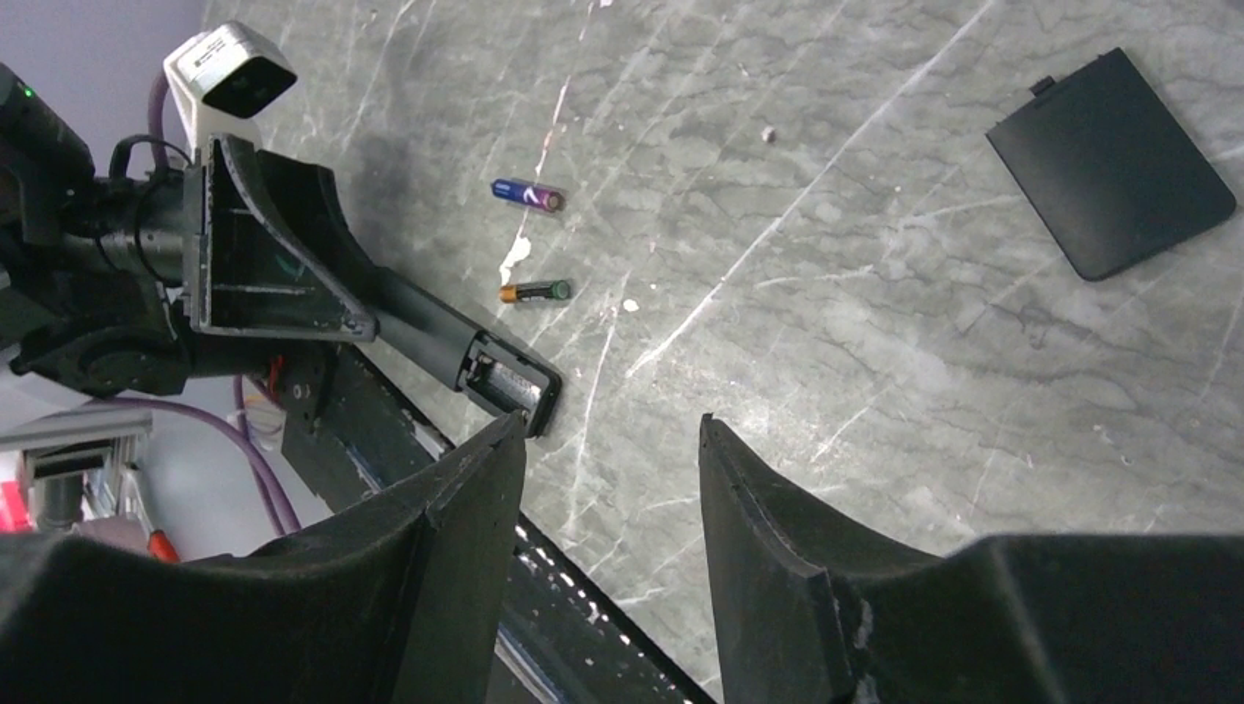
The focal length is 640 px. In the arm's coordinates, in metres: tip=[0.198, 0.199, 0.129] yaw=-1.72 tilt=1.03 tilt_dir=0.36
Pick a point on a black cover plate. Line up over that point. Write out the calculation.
Black cover plate: at (1125, 189)
Going straight down, the gripper lands at: (818, 390)
Error right in the picture ≈ 0.092 m
Error up in the picture ≈ 0.061 m
Picture right, in the arm's axes = (cos(yaw), sin(yaw)) = (cos(-1.72), sin(-1.72)) = (-0.149, -0.989)
Picture up, in the arm's axes = (-sin(yaw), cos(yaw)) = (0.989, -0.149)
Move = error right · picture right + error up · picture up = 0.092 · (-0.149, -0.989) + 0.061 · (0.989, -0.149) = (0.047, -0.100) m
New position = tip + move = (0.198, 0.199) + (0.047, -0.100) = (0.245, 0.099) m
Distance to move = √(0.047² + (-0.100)²) = 0.110 m
Already lined up (within 0.02 m)? 0.110 ≥ 0.02, so no
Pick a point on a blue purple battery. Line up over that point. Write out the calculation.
Blue purple battery: at (515, 191)
Going straight down, the gripper lands at: (818, 390)
Error right in the picture ≈ -0.155 m
Error up in the picture ≈ 0.094 m
Picture right, in the arm's axes = (cos(yaw), sin(yaw)) = (cos(-1.72), sin(-1.72)) = (-0.149, -0.989)
Picture up, in the arm's axes = (-sin(yaw), cos(yaw)) = (0.989, -0.149)
Move = error right · picture right + error up · picture up = -0.155 · (-0.149, -0.989) + 0.094 · (0.989, -0.149) = (0.116, 0.139) m
New position = tip + move = (0.198, 0.199) + (0.116, 0.139) = (0.314, 0.338) m
Distance to move = √(0.116² + 0.139²) = 0.181 m
Already lined up (within 0.02 m)? 0.181 ≥ 0.02, so no
